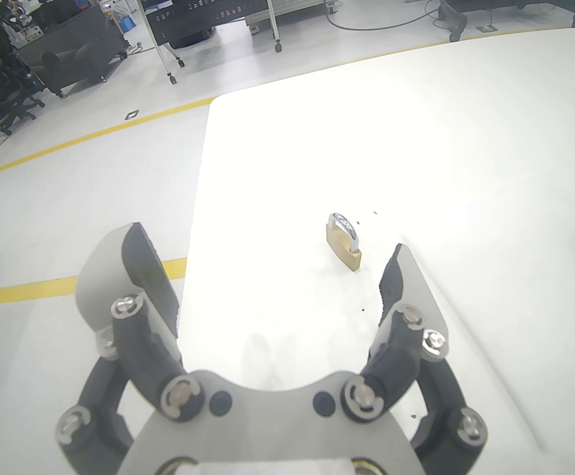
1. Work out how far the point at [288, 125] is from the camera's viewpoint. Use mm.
~376 millimetres.
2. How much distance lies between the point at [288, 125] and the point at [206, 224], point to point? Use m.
~0.20 metres.
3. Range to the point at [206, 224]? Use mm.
~298 millimetres.
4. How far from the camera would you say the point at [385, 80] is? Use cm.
~40 centimetres.
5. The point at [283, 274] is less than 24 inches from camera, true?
Yes.
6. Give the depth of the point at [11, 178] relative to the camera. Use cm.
~185 centimetres.
